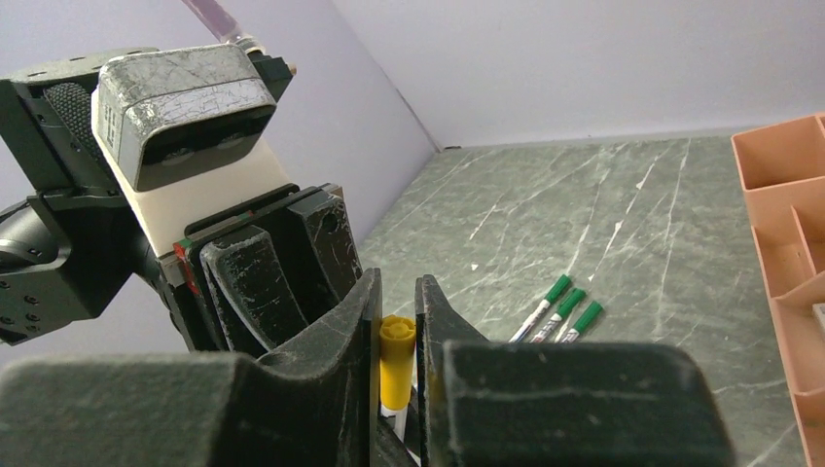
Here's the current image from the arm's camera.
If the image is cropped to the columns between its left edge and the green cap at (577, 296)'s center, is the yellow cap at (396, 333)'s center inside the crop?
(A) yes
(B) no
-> A
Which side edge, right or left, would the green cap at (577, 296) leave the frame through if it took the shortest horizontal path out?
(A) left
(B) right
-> B
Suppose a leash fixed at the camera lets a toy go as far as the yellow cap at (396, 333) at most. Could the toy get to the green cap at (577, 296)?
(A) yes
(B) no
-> B
